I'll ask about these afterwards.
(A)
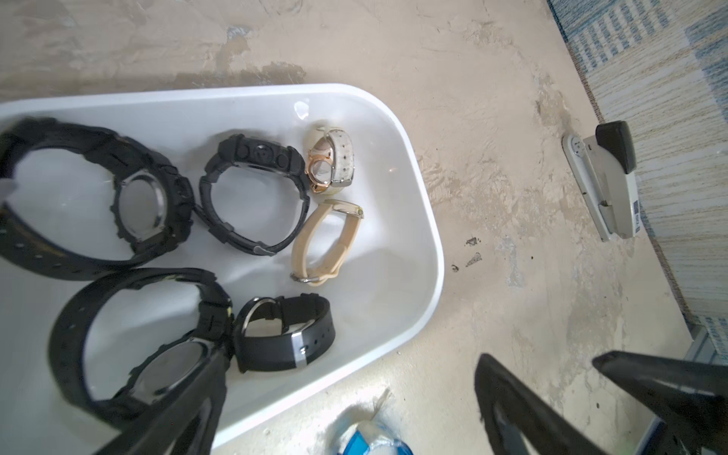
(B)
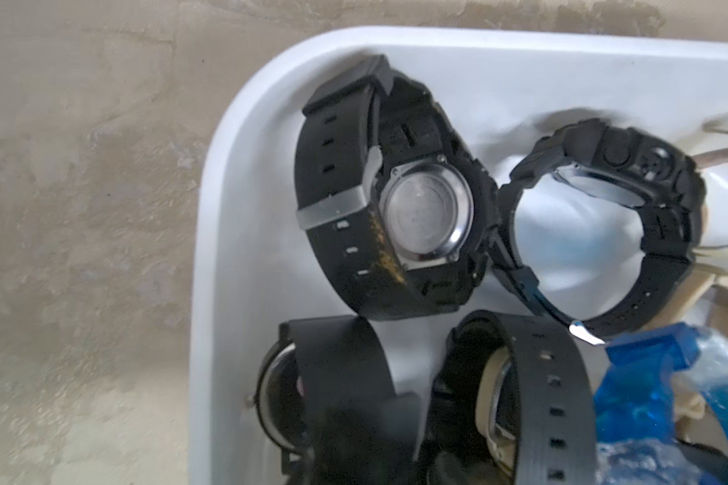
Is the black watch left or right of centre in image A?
Left
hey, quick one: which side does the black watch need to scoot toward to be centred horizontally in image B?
Left
